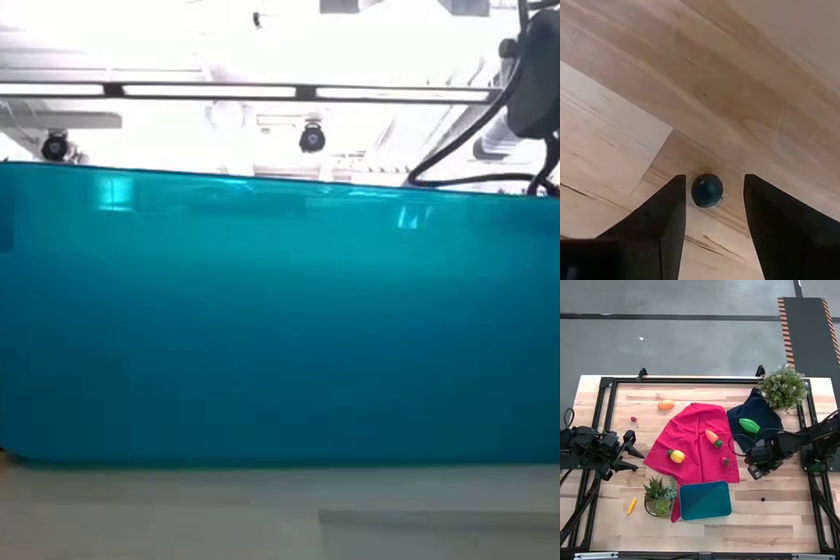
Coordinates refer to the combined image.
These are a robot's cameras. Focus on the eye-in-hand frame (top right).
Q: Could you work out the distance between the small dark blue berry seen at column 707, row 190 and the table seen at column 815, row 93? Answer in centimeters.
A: about 6.3 cm
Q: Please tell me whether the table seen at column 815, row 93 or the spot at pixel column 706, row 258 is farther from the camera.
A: the spot at pixel column 706, row 258
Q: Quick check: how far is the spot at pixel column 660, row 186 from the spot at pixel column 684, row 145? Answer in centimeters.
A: about 2.6 cm
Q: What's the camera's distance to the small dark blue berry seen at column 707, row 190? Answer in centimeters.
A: about 11.8 cm
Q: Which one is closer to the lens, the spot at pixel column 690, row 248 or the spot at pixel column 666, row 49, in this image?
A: the spot at pixel column 666, row 49
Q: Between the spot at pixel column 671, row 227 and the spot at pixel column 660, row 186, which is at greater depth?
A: the spot at pixel column 660, row 186
